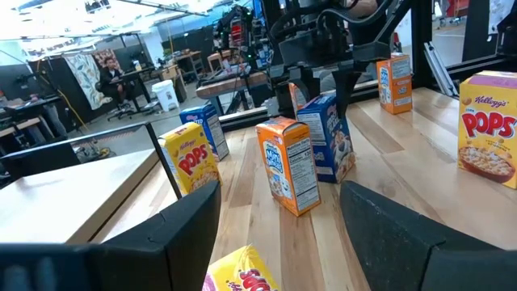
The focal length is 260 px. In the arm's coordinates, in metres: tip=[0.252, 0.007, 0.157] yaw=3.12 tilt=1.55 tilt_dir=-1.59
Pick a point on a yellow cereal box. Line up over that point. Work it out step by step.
Yellow cereal box: pixel (487, 141)
Spot straight below the gripper: below the picture
Error right in the picture ≈ 0.243 m
Error up in the picture ≈ 0.200 m
Picture right, in the arm's axes = (cos(yaw), sin(yaw)) = (cos(3.12), sin(3.12)) = (-1.000, 0.022)
Picture up, in the arm's axes = (-sin(yaw), cos(yaw)) = (-0.022, -1.000)
Move = error right × picture right + error up × picture up = 0.243 × (-1.000, 0.022) + 0.200 × (-0.022, -1.000) = (-0.247, -0.195) m
New position = tip + move = (0.252, 0.007) + (-0.247, -0.195) = (0.005, -0.188) m
Distance to move = √((-0.247)² + (-0.195)²) = 0.315 m
Lined up to begin with (within 0.02 m)? 0.315 ≥ 0.02, so no
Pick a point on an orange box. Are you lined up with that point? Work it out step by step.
Orange box: pixel (284, 133)
Spot straight below the gripper: below the picture
Error right in the picture ≈ 0.008 m
Error up in the picture ≈ 0.205 m
Picture right, in the arm's axes = (cos(yaw), sin(yaw)) = (cos(3.12), sin(3.12)) = (-1.000, 0.022)
Picture up, in the arm's axes = (-sin(yaw), cos(yaw)) = (-0.022, -1.000)
Move = error right × picture right + error up × picture up = 0.008 × (-1.000, 0.022) + 0.205 × (-0.022, -1.000) = (-0.013, -0.205) m
New position = tip + move = (0.252, 0.007) + (-0.013, -0.205) = (0.239, -0.198) m
Distance to move = √((-0.013)² + (-0.205)²) = 0.205 m
Lined up (within 0.02 m)? 0.205 ≥ 0.02, so no
